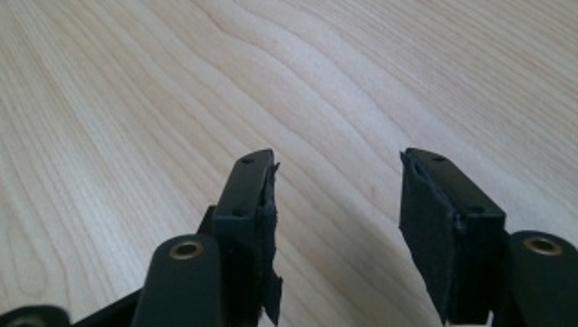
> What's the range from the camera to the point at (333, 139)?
It's 14.6 cm away.
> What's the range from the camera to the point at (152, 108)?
It's 16.2 cm away.
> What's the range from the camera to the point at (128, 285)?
It's 13.6 cm away.
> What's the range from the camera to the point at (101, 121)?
It's 16.3 cm away.
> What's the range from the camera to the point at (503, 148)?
It's 13.6 cm away.
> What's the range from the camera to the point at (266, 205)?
It's 8.1 cm away.
